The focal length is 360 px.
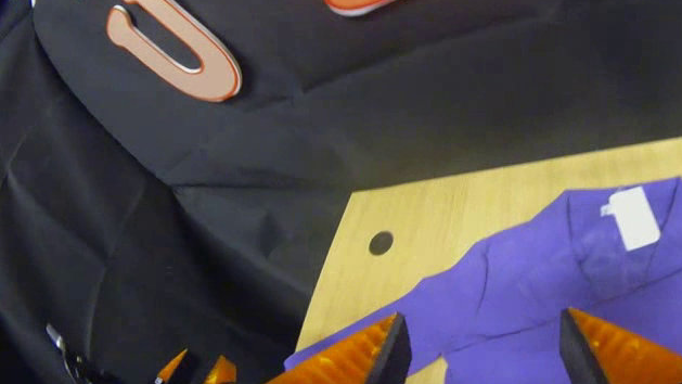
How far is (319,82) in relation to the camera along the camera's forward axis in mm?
427

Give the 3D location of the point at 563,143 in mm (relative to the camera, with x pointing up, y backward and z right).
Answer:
(82, -430, 322)

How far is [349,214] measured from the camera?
0.766 metres

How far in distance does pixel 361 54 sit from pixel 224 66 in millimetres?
204

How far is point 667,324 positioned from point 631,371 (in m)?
0.310

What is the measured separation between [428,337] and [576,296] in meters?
0.211

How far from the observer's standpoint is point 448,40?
0.309m

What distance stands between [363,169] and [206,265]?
703mm

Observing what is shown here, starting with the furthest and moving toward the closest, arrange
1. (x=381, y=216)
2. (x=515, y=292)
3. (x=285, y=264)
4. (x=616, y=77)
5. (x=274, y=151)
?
(x=285, y=264) > (x=381, y=216) > (x=274, y=151) > (x=515, y=292) > (x=616, y=77)

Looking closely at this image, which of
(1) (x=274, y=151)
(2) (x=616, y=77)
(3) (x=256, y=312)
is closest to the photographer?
(2) (x=616, y=77)

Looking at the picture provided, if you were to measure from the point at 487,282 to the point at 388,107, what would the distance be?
0.976 ft

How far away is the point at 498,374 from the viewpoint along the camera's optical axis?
1.055ft

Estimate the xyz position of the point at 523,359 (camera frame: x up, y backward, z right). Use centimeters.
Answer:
(-22.1, -31.2, 18.5)

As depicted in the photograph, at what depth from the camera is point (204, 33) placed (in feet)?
1.263

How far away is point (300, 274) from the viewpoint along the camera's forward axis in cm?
99.2

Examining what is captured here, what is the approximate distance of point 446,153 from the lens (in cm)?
53.0

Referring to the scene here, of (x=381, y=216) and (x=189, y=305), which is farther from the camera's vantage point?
(x=189, y=305)

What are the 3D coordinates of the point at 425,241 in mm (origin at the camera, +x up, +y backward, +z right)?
(-96, -577, 141)

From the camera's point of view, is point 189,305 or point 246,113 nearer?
point 246,113

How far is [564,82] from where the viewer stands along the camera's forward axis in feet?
1.025

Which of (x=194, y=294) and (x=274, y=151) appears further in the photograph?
(x=194, y=294)

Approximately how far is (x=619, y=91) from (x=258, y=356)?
1.353 meters

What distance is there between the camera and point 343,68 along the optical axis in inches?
15.41
